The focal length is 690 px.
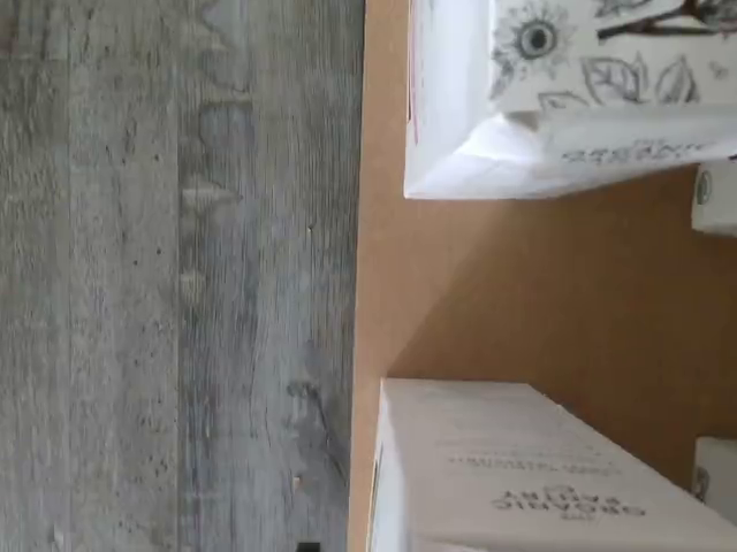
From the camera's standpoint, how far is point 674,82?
116mm

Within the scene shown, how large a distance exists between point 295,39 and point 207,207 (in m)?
0.099

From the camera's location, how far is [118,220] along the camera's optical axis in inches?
14.28

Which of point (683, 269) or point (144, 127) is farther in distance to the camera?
point (144, 127)

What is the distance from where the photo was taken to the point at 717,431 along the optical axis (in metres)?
0.307

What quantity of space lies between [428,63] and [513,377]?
0.512 feet

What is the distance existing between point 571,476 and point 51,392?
29.5cm

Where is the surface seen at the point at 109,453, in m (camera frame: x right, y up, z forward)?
(-0.142, -0.087, 0.369)

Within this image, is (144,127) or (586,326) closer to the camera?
(586,326)

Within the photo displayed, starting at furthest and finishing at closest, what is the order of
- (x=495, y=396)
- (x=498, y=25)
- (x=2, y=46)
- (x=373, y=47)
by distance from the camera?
(x=2, y=46) > (x=373, y=47) > (x=495, y=396) > (x=498, y=25)

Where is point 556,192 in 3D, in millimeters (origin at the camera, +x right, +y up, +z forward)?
(69, 37, 269)

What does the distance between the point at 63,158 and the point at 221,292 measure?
0.344ft

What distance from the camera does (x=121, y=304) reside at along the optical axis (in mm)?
365

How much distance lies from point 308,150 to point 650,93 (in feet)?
0.880

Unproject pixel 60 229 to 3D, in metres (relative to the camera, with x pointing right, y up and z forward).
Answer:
(-0.164, 0.031, 0.361)

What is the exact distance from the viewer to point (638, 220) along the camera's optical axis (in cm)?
30.3

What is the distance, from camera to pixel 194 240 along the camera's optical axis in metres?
0.366

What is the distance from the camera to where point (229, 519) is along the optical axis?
0.376 meters

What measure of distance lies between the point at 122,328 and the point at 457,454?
0.243 meters

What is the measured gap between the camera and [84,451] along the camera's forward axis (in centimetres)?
36.8

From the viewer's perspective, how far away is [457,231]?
0.303 m

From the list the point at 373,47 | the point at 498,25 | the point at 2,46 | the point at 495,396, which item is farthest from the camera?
the point at 2,46

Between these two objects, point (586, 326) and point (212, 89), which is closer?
point (586, 326)
